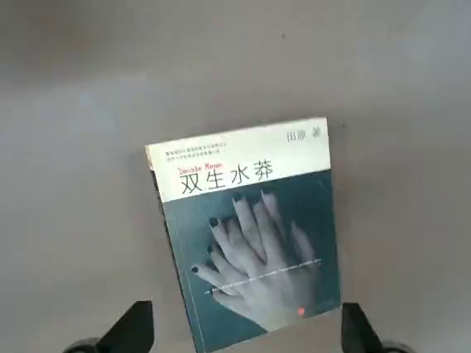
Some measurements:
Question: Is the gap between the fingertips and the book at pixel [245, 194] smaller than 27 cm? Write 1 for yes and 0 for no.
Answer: 1

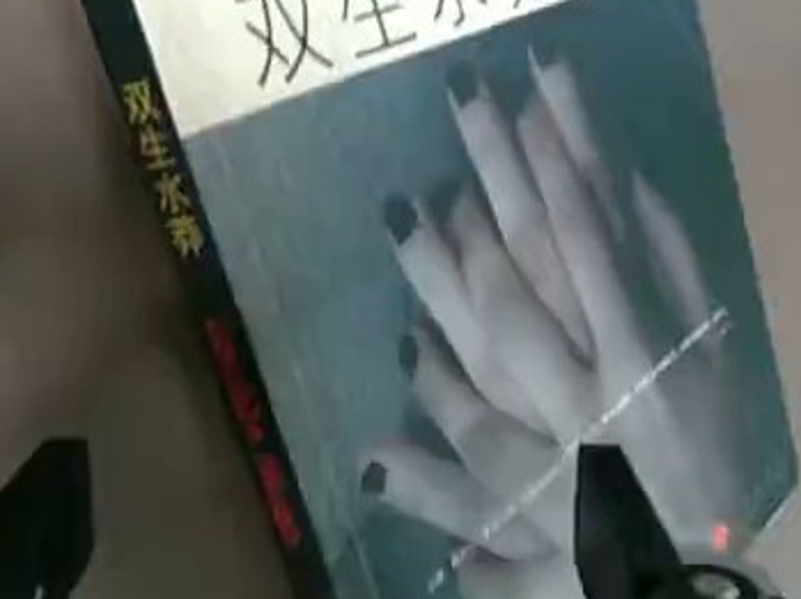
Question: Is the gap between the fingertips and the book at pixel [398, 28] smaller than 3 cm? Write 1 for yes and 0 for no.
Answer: 0

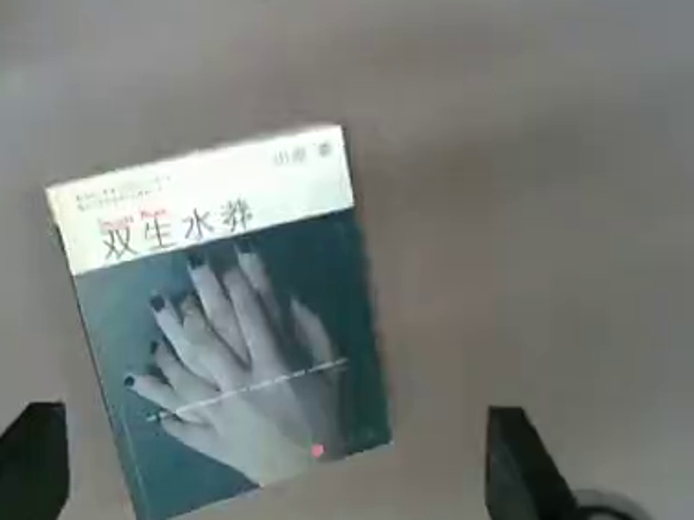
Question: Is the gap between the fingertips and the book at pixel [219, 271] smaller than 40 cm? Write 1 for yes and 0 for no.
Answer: 1

